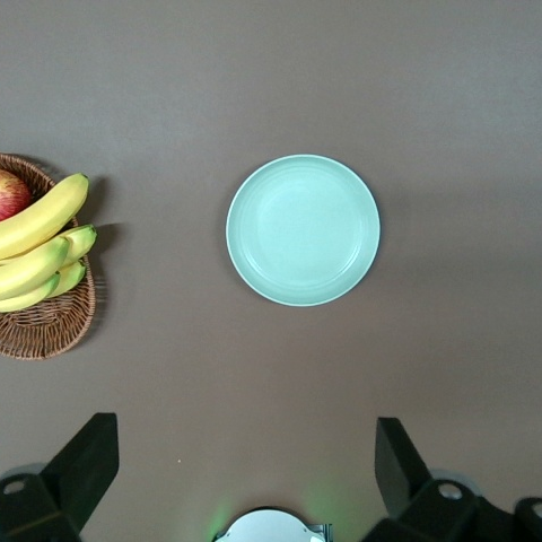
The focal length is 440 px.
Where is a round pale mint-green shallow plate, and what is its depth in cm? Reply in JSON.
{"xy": [303, 219], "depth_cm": 58.4}
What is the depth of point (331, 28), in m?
0.527
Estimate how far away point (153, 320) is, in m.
0.625
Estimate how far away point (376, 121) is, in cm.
55.5
